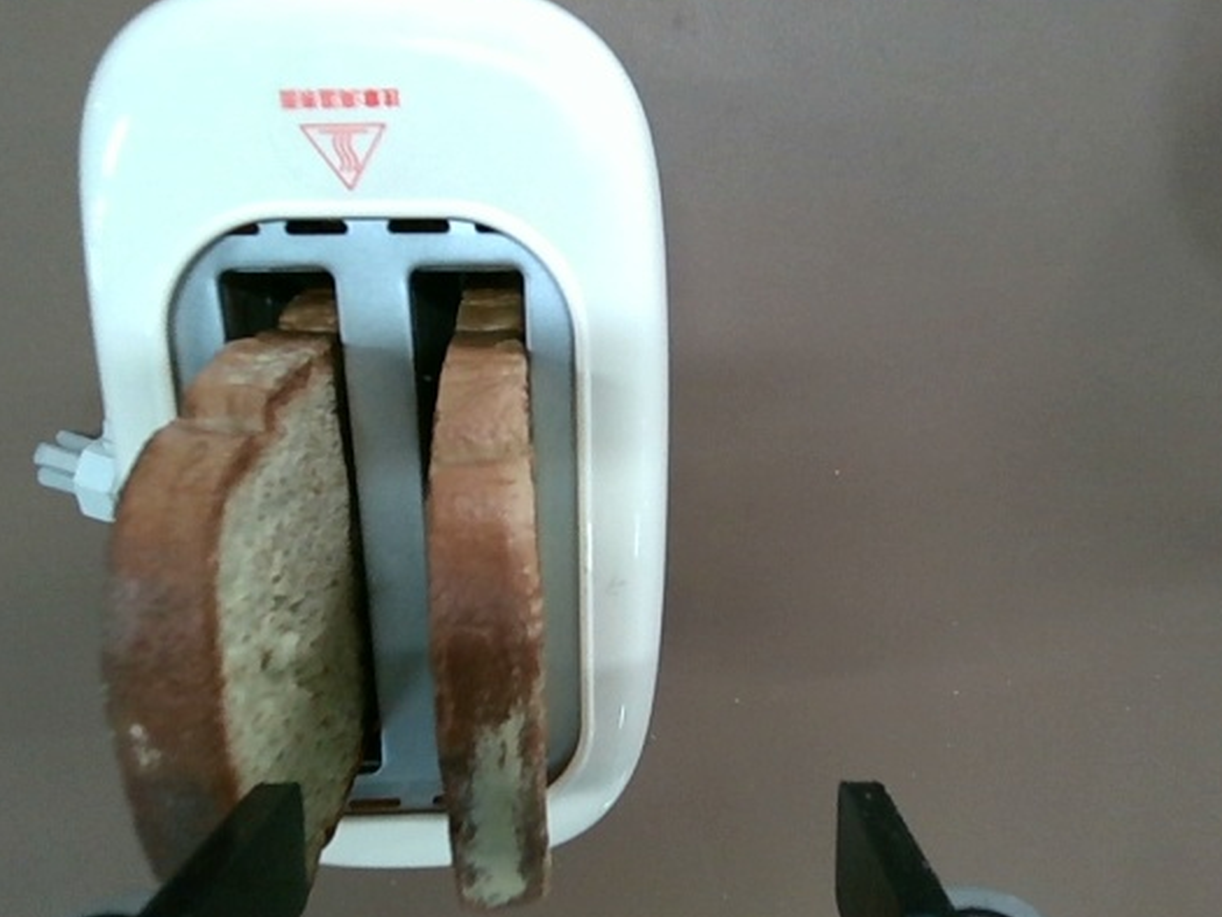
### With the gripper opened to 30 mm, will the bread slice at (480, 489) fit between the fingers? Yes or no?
yes

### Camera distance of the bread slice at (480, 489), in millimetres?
150 mm

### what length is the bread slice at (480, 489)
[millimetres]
131 mm

